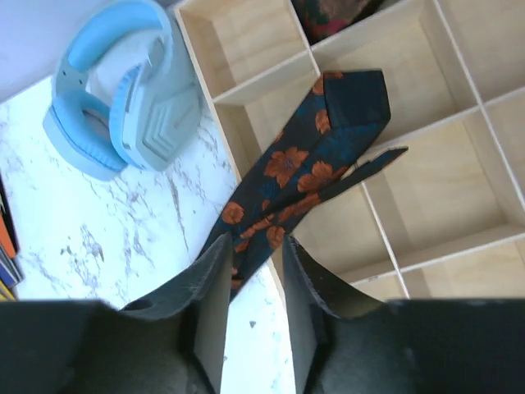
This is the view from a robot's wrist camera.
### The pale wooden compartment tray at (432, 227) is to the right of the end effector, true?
yes

